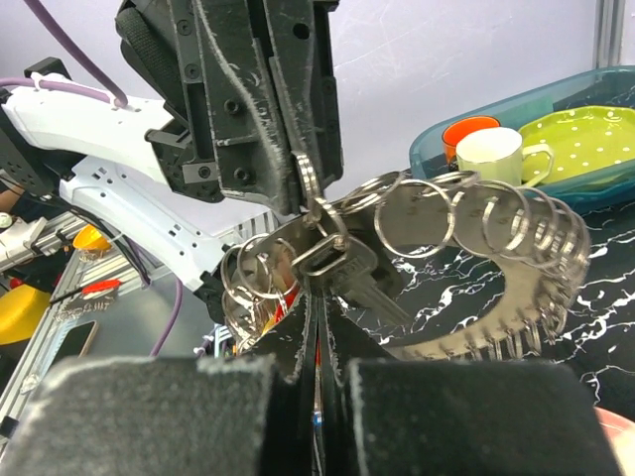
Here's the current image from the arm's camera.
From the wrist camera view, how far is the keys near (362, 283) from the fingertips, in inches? ~1.0 inches.
